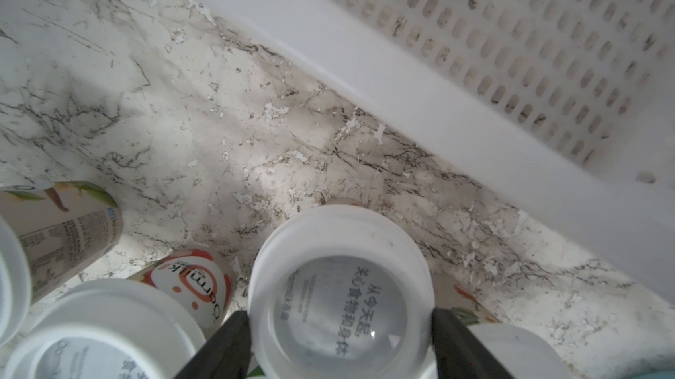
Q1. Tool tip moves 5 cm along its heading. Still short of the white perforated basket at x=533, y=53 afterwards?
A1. Yes

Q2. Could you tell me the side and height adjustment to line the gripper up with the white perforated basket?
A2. Right by 11.0 cm, up by 7.9 cm

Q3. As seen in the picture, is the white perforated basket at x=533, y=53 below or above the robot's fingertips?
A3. Above

